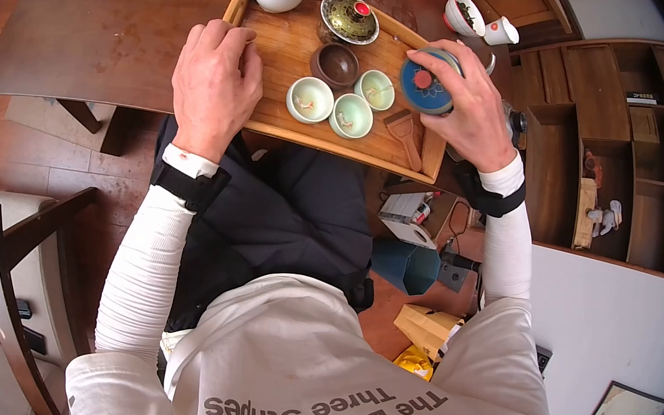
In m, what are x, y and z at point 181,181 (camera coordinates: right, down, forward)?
(-0.159, -0.029, 0.248)

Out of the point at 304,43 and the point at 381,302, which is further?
the point at 381,302

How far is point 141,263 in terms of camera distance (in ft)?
0.634

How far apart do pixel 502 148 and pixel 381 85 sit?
0.194m

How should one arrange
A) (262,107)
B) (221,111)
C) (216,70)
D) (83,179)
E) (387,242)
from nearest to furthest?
1. (216,70)
2. (221,111)
3. (262,107)
4. (83,179)
5. (387,242)

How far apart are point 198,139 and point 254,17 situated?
0.203m

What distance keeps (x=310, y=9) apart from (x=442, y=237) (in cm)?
143.9

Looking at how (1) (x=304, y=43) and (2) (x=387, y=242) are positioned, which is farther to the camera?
(2) (x=387, y=242)

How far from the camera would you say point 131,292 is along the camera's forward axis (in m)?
0.186

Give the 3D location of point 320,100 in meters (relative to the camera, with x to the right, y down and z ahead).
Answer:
(-0.013, -0.137, 0.320)

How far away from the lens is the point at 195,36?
0.189 meters

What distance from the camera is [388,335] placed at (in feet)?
4.422

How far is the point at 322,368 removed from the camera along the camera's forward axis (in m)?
0.273

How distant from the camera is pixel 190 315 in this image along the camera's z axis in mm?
330

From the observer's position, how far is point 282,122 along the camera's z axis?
312 millimetres

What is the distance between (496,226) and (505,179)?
66 mm

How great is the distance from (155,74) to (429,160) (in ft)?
1.351

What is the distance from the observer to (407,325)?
130.5cm

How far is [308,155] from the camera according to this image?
0.577 m

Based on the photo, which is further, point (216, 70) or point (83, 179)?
point (83, 179)

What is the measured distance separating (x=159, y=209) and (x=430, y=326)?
4.476 ft

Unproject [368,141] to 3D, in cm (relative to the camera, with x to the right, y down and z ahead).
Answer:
(5.3, -9.3, 37.0)

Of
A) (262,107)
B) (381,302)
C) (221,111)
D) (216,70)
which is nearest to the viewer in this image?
(216,70)
